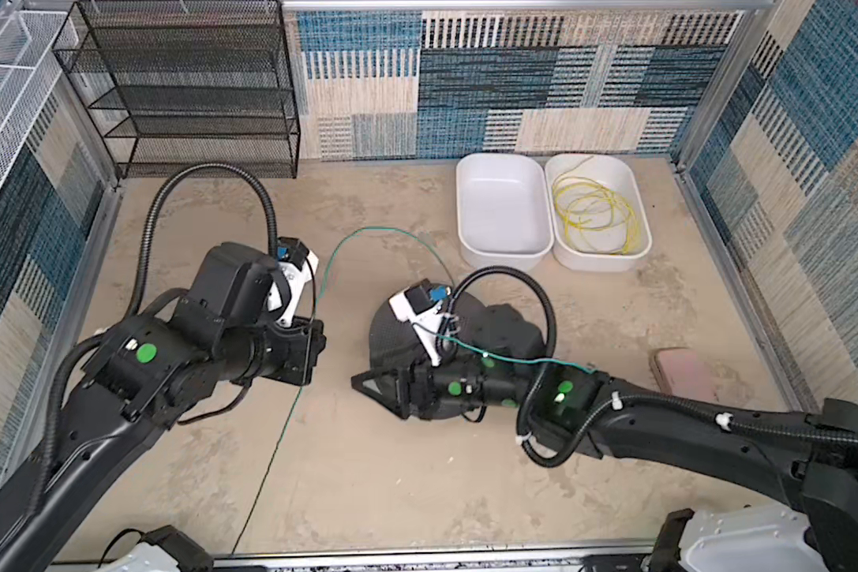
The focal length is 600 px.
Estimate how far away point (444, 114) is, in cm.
120.1
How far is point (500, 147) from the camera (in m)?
1.282
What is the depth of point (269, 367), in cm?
58.6
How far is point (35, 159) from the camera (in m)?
1.002
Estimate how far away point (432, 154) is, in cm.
127.5
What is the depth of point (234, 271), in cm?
49.9
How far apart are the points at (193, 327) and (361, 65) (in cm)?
72.2
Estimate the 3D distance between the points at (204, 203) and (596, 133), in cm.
81.4
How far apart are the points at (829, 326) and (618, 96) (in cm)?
53.2
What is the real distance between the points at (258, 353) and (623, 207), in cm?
81.4
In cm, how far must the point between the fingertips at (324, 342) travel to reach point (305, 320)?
10.2
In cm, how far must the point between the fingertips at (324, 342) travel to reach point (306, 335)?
10.9
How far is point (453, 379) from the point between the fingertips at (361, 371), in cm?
12.7
